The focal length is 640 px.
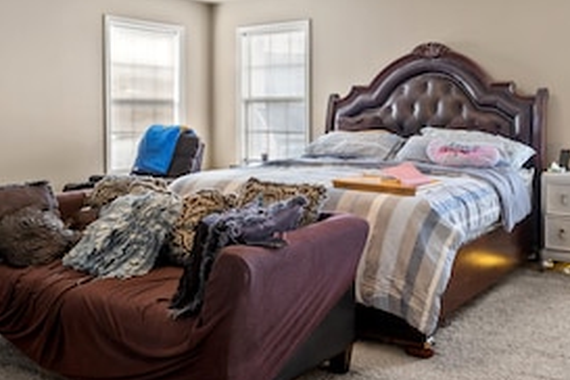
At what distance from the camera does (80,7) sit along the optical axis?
581 centimetres

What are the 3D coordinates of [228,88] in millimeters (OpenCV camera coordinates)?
(-604, -1135, 7057)

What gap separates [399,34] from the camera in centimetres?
572

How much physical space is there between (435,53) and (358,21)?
3.15 ft

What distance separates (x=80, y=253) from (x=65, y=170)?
2993 millimetres

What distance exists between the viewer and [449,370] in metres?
3.03

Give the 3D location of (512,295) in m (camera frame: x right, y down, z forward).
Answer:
(1.47, 0.66, 4.13)

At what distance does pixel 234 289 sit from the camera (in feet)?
7.51

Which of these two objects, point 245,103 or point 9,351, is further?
point 245,103

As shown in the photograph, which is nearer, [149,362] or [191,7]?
[149,362]

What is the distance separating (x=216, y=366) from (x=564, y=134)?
3.71m

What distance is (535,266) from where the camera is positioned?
4824 millimetres

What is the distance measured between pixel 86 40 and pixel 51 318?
368 cm

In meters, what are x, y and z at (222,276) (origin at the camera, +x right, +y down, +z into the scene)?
(-0.21, 0.29, 2.30)

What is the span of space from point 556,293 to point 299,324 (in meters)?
2.27

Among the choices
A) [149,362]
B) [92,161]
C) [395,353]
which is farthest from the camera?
[92,161]

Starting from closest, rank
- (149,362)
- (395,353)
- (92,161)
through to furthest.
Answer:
(149,362) < (395,353) < (92,161)

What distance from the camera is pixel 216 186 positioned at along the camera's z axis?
405 centimetres

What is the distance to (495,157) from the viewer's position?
4448 millimetres

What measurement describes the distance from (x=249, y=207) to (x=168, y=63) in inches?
172

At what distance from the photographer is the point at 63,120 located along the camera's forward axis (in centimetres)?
581

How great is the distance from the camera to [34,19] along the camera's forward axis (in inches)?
216
